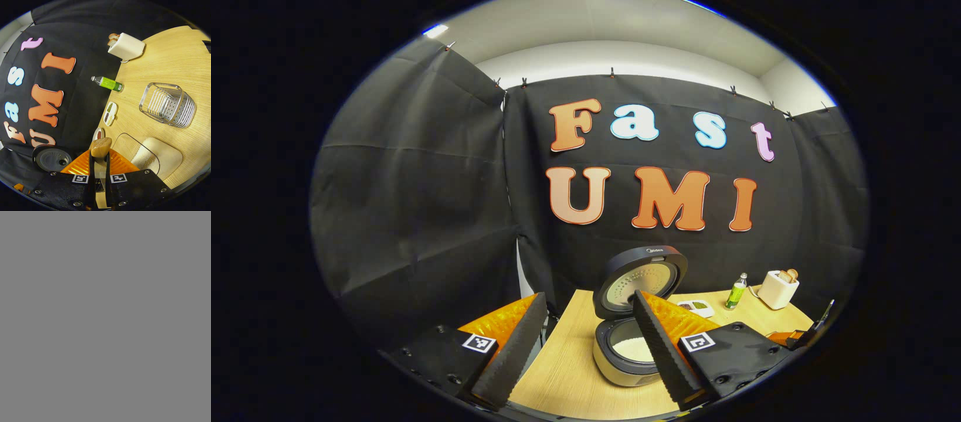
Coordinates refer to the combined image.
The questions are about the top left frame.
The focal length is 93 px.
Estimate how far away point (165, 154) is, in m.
0.155
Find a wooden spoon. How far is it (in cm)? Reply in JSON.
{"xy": [100, 147], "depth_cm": 10.5}
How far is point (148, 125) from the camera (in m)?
0.282
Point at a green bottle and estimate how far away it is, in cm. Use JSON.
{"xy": [107, 83], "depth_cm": 52.0}
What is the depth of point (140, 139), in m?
0.293
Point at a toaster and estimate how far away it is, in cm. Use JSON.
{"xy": [126, 46], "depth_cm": 34.4}
